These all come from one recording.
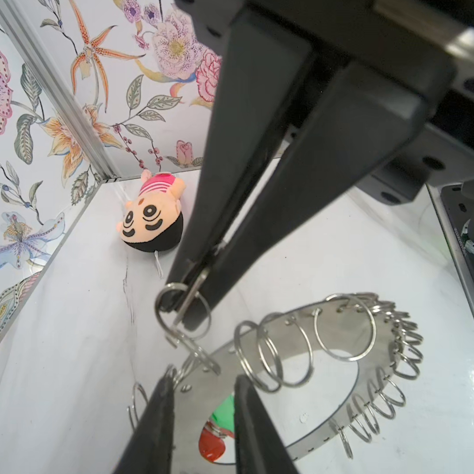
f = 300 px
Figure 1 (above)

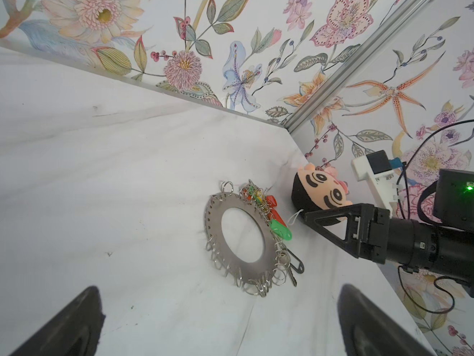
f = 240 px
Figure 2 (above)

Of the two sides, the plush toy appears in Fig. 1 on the left.
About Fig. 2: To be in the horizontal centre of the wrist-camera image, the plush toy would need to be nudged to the left.
